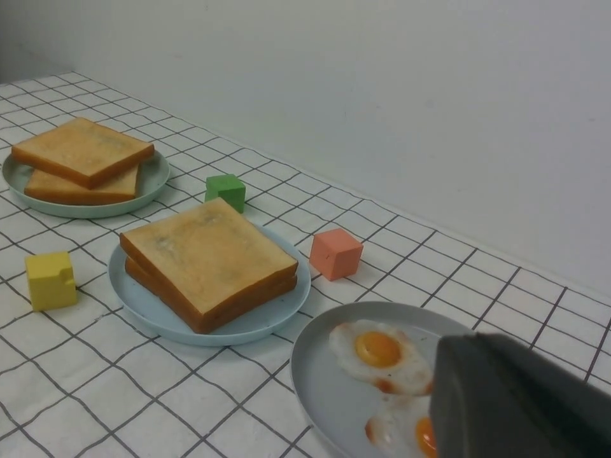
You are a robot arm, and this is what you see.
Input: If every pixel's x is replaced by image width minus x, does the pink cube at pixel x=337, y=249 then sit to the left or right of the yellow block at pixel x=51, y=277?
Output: left
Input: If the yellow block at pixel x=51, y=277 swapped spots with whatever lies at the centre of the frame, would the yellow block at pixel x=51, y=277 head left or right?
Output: right
